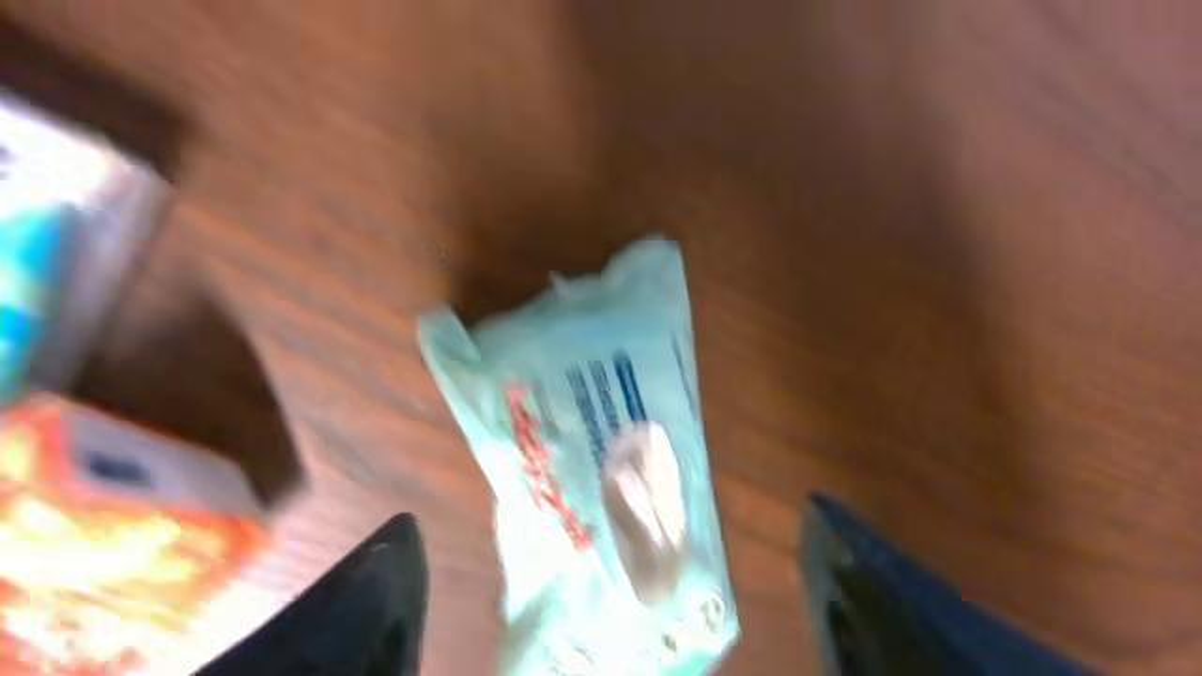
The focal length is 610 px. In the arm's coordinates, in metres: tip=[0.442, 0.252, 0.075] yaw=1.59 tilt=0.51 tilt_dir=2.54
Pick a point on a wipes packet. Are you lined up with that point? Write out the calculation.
Wipes packet: pixel (598, 472)
Going straight down, the gripper lands at: (521, 469)
Error right in the picture ≈ 0.018 m
Error up in the picture ≈ -0.001 m
Picture right, in the arm's axes = (cos(yaw), sin(yaw)) = (cos(1.59), sin(1.59)) = (-0.019, 1.000)
Picture up, in the arm's axes = (-sin(yaw), cos(yaw)) = (-1.000, -0.019)
Move = error right × picture right + error up × picture up = 0.018 × (-0.019, 1.000) + (-0.001) × (-1.000, -0.019) = (0.001, 0.018) m
New position = tip + move = (0.442, 0.252) + (0.001, 0.018) = (0.443, 0.270) m
Distance to move = √(0.001² + 0.018²) = 0.018 m
Lined up (within 0.02 m)? 0.018 < 0.02, so yes
